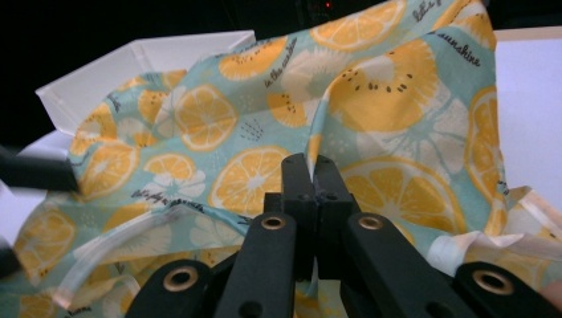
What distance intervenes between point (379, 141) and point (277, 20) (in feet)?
5.424

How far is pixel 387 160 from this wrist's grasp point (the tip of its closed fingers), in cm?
3.9

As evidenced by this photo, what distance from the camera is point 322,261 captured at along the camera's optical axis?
0.078 metres

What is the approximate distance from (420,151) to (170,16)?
5.669ft

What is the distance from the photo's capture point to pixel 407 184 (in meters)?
0.121

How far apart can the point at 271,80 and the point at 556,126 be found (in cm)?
24.4

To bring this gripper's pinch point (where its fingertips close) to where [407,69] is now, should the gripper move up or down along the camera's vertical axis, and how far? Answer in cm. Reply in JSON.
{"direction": "up", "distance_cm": 4.9}

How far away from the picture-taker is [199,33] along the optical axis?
5.234ft

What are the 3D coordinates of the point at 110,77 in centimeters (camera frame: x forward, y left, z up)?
(51.2, 30.4, 14.5)

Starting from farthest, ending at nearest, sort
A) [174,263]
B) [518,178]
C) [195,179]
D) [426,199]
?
[518,178]
[195,179]
[426,199]
[174,263]

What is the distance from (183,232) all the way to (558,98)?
0.337 m

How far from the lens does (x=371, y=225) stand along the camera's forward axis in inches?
2.76

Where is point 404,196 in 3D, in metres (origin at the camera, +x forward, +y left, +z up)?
(0.121, -0.052, -0.016)

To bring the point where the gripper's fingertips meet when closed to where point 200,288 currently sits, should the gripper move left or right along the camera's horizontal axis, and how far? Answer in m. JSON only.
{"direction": "left", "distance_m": 0.024}

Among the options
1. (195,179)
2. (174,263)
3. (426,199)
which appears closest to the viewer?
(174,263)

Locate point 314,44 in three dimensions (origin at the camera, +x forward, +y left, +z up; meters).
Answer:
(0.172, -0.020, 0.068)

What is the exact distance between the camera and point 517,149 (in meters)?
0.231

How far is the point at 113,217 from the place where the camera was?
0.165 m

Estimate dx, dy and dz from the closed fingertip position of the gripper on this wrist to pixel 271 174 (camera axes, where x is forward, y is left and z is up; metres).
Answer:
(0.049, 0.014, -0.002)

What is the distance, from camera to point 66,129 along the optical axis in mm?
457

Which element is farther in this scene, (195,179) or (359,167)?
(195,179)

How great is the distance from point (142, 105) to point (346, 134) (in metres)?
0.152

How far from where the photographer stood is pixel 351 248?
0.219 ft

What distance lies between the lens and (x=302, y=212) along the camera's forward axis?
7.7 centimetres

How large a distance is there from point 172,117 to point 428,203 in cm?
16.4

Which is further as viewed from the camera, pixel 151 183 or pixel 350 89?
pixel 151 183

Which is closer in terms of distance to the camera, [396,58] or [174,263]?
[174,263]
